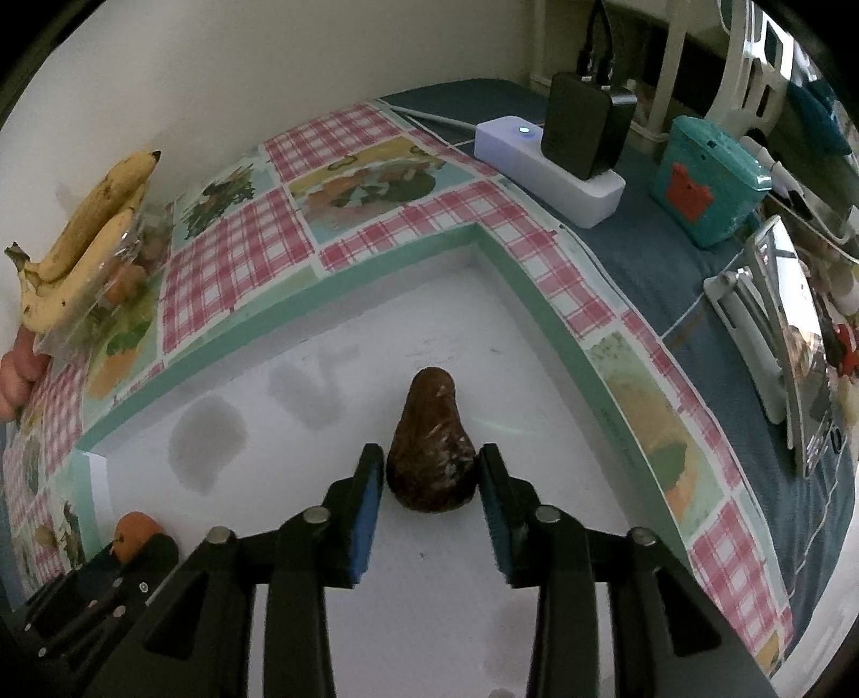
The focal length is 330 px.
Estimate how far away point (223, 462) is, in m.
0.140
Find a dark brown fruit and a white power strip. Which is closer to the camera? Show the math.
Dark brown fruit: at (430, 469), depth ~ 10.5 cm
White power strip: at (508, 142), depth ~ 19.0 cm
Depths: 10.5 < 19.0
Closer: dark brown fruit
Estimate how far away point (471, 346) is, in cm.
15.5
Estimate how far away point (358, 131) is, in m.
0.259
